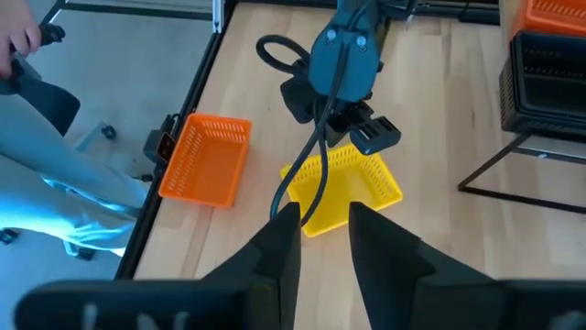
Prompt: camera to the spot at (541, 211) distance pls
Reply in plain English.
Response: The spot at (541, 211) sits about 46.3 cm away.

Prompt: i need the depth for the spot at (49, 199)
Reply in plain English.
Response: Looks like 88.5 cm.

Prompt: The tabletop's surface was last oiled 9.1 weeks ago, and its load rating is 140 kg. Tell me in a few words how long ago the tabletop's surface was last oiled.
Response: 9.1 weeks ago

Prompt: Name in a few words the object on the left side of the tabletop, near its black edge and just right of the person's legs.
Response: An empty orange basket

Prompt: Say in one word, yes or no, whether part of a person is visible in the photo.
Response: Yes

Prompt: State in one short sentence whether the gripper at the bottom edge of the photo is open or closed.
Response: The gripper is open.

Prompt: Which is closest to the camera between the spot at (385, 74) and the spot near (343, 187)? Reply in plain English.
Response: The spot near (343, 187) is nearer.

